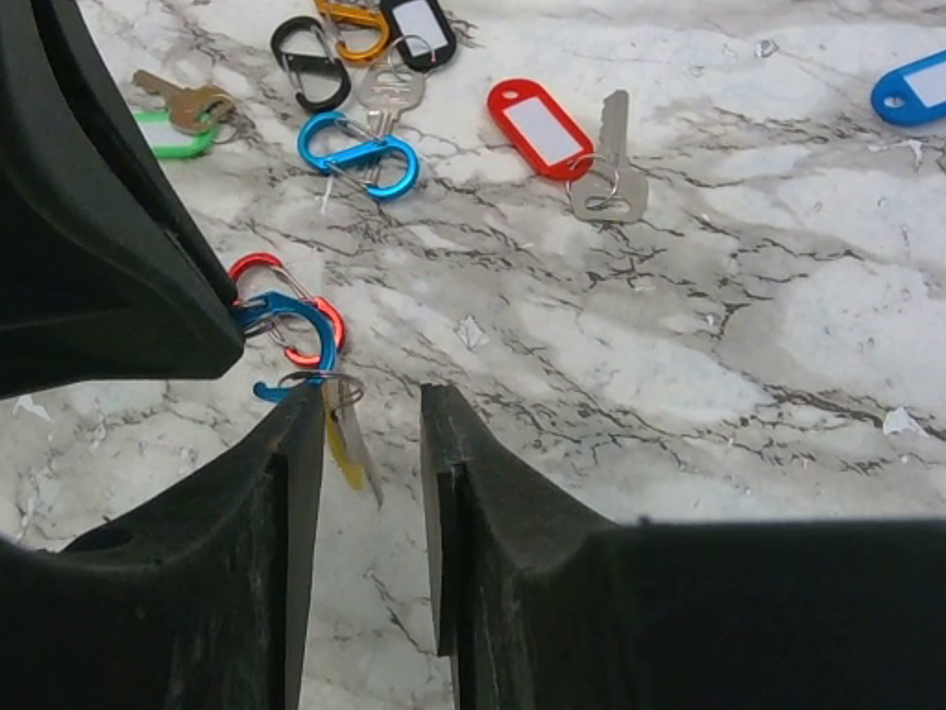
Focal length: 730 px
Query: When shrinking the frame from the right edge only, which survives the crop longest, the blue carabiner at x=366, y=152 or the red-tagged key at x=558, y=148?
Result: The blue carabiner.
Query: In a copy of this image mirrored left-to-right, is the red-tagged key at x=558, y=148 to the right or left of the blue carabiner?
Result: Left.
